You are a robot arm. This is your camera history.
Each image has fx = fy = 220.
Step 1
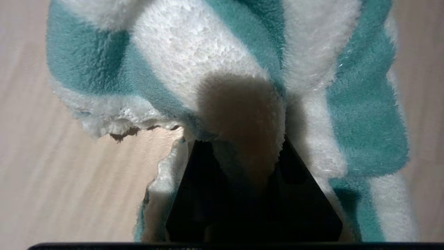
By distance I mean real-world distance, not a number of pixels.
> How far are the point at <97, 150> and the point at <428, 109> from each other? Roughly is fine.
About 21 centimeters, straight-line.
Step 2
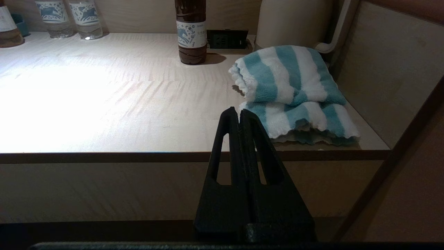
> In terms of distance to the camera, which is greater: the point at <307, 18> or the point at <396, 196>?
It would be the point at <307, 18>.
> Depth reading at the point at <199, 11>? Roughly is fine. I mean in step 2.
The camera is 45 centimeters from the point at <199, 11>.
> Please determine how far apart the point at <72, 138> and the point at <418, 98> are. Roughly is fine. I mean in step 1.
approx 22 centimeters
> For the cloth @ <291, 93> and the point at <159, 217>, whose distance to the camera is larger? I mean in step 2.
Probably the point at <159, 217>.
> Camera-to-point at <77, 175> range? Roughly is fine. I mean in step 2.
It's roughly 31 centimeters from the lens.
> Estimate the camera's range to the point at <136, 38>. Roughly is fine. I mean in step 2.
I'd say 65 centimeters.
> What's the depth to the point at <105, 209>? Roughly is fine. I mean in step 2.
Approximately 36 centimeters.
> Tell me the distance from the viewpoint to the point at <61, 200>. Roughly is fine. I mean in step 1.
Looks like 13 centimeters.
